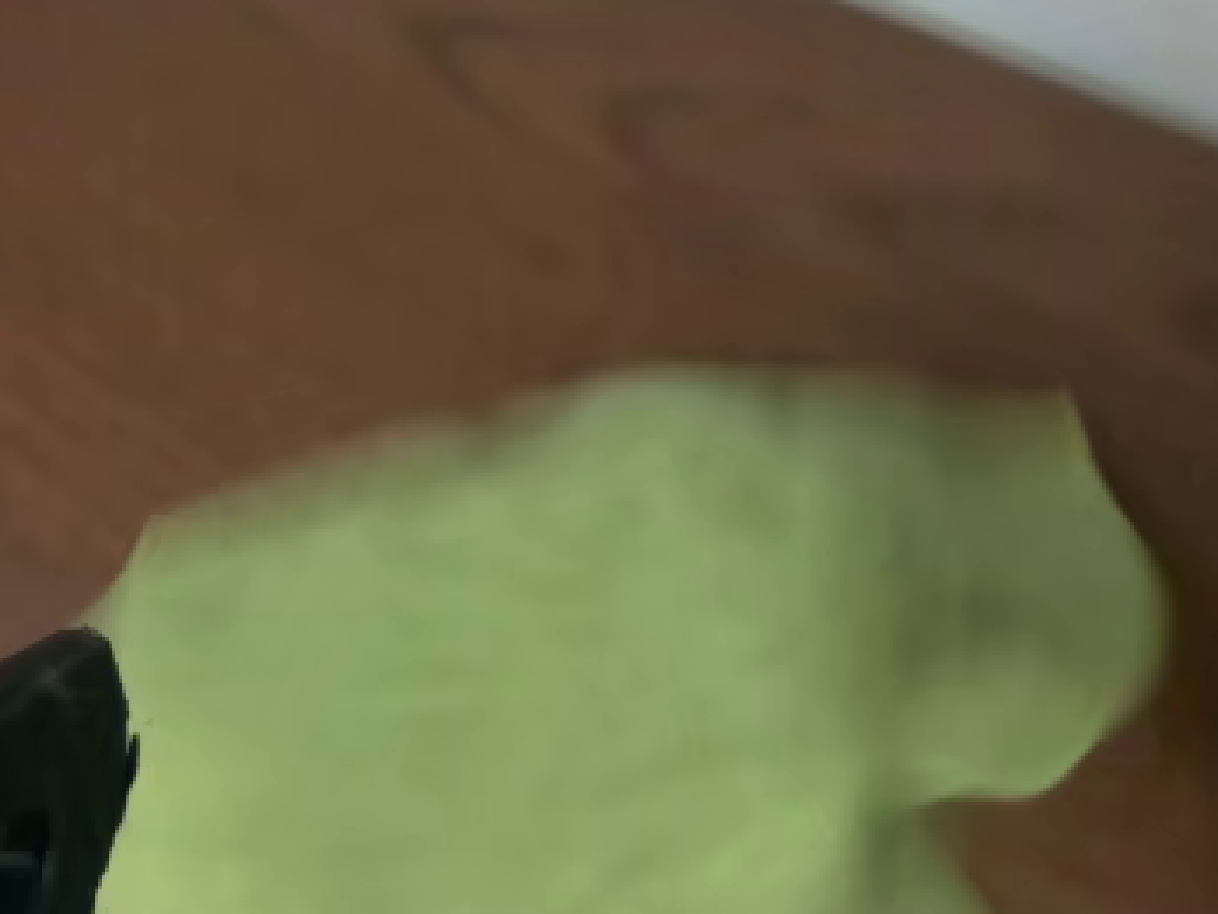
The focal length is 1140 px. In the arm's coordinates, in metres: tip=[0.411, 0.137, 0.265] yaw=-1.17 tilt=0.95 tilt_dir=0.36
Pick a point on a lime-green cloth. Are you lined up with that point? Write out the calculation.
Lime-green cloth: pixel (579, 667)
Spot straight below the gripper: (616, 885)
Gap right in the image ≈ -0.013 m
Gap up in the image ≈ 0.062 m
Image right, in the arm's axes = (cos(yaw), sin(yaw)) = (cos(-1.17), sin(-1.17)) = (0.390, -0.921)
Image up, in the arm's axes = (-sin(yaw), cos(yaw)) = (0.921, 0.390)
Move = gap right * image right + gap up * image up = -0.013 * (0.390, -0.921) + 0.062 * (0.921, 0.390) = (0.052, 0.036) m
Target = tip + move = (0.411, 0.137) + (0.052, 0.036) = (0.463, 0.173) m
Length of the move = sqrt(0.052^2 + 0.036^2) = 0.063 m
Lined up (within 0.02 m)? 0.063 >= 0.02, so no
